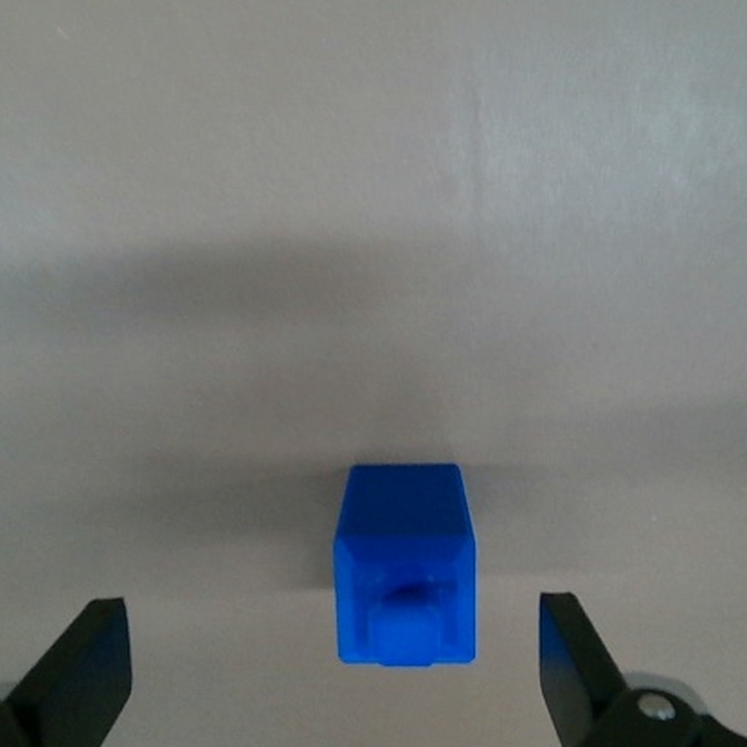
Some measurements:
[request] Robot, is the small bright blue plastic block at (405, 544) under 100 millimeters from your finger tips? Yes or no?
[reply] Yes.
